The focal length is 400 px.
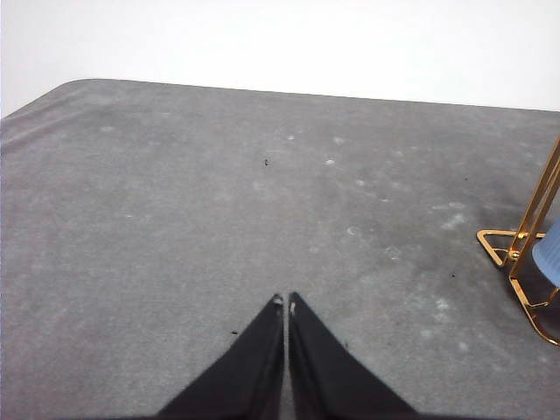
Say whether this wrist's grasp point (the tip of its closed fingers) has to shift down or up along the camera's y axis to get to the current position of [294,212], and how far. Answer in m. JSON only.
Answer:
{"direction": "up", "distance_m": 0.028}

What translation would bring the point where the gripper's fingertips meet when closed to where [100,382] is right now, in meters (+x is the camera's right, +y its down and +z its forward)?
(-0.104, 0.066, 0.098)

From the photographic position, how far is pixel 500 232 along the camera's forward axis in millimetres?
373

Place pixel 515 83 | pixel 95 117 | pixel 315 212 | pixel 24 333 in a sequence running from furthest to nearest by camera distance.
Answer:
pixel 515 83, pixel 95 117, pixel 315 212, pixel 24 333

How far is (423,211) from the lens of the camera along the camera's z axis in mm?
398

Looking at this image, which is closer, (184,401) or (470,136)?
(184,401)

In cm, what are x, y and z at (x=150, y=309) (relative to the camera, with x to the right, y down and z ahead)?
(-9.1, 6.6, 26.7)

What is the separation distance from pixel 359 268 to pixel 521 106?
1.893 ft

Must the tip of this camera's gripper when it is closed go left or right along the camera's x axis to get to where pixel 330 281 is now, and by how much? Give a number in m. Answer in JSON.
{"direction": "right", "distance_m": 0.032}

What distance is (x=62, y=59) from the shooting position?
2.179 ft

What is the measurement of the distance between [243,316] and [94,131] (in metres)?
0.359

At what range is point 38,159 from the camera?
432 mm

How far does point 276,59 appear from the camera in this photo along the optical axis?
66.2 centimetres

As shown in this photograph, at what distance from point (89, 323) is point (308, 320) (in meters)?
0.205

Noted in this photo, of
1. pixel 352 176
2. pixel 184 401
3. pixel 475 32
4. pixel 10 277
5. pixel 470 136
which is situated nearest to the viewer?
pixel 184 401

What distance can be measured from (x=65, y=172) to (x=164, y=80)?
329mm

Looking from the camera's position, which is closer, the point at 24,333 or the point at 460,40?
the point at 24,333

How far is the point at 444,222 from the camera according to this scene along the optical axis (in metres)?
0.382

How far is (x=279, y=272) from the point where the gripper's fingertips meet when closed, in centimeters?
18.4

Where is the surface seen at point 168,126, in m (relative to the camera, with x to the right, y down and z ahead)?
(-0.158, -0.113, 0.534)

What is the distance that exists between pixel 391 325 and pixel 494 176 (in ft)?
0.975

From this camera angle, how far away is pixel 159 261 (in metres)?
0.308

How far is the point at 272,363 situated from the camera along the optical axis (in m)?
0.094

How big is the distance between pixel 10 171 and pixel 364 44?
52.8 cm

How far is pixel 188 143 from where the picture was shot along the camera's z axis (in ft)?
1.613

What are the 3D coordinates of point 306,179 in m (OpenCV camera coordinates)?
(0.022, -0.034, 0.435)

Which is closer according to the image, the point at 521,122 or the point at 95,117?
the point at 95,117
